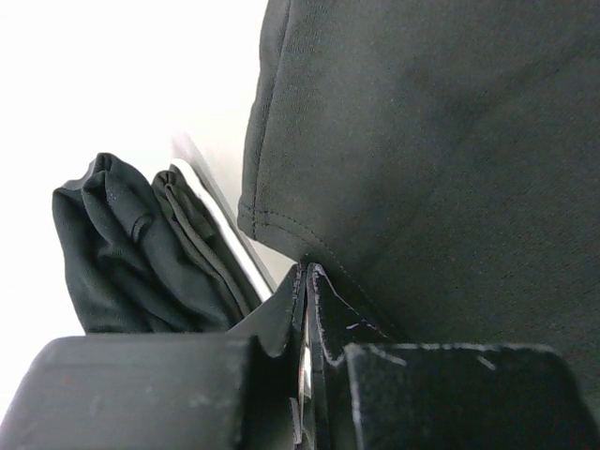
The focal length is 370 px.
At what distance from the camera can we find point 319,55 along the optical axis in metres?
0.094

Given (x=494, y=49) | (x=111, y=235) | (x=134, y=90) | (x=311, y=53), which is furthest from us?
(x=134, y=90)

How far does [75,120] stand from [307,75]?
0.279 m

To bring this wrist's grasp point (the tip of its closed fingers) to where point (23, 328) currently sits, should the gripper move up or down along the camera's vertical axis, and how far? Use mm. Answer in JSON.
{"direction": "down", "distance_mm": 89}

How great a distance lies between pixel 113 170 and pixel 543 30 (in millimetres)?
206

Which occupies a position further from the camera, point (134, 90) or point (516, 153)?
point (134, 90)

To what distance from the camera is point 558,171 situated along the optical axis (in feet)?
0.226

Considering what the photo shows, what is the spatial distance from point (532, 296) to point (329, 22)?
79 millimetres

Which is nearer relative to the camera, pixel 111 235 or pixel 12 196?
pixel 111 235

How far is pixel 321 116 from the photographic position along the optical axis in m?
0.105

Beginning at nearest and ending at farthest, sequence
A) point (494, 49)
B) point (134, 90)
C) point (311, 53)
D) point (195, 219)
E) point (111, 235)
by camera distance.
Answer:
1. point (494, 49)
2. point (311, 53)
3. point (111, 235)
4. point (195, 219)
5. point (134, 90)

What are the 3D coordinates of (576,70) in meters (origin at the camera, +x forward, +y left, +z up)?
(0.061, -0.046, 0.026)

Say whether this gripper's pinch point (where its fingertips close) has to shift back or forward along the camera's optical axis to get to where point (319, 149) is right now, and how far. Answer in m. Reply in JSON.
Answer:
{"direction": "back", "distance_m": 0.038}

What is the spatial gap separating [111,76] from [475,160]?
0.987ft

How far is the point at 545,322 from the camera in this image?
81 mm

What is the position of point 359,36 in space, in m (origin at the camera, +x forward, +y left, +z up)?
(0.084, -0.013, 0.044)

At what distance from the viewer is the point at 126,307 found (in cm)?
18.1

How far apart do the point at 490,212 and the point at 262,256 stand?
0.462ft

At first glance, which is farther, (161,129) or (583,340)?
(161,129)

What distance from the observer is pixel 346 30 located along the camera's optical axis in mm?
86

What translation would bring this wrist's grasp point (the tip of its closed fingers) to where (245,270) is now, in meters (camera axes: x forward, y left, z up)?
(0.063, 0.036, -0.007)

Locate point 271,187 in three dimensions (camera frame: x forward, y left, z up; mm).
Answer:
(134, 12, 14)

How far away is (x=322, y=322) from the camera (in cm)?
8.7

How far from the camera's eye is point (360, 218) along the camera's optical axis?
0.369 feet

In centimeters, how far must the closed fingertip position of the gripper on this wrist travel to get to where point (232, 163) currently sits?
7.3

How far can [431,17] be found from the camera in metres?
0.072

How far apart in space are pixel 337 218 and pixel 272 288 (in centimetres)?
10.2
